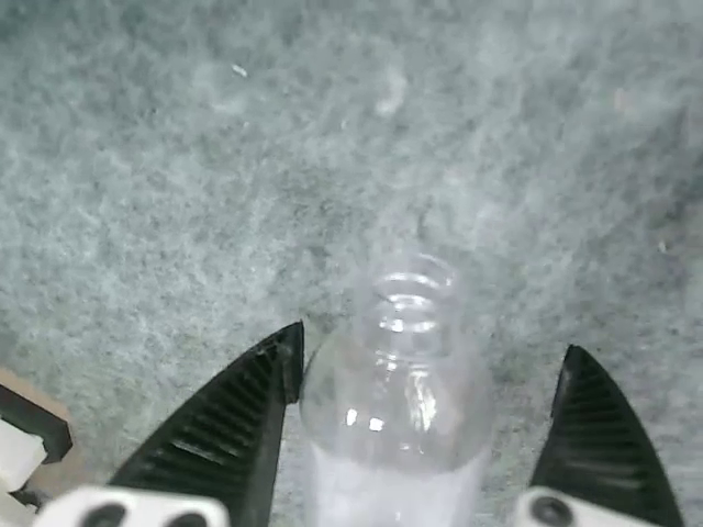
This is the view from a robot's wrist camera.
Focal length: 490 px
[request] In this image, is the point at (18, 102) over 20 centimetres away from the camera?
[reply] no
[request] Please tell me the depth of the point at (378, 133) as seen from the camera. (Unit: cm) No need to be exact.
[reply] 10 centimetres
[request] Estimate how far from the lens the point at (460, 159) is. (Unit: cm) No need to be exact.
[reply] 10 centimetres
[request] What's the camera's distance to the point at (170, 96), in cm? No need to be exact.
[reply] 10 centimetres
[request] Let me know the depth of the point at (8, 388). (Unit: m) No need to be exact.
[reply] 0.16 metres
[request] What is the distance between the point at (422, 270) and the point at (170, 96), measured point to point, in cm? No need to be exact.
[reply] 7 centimetres
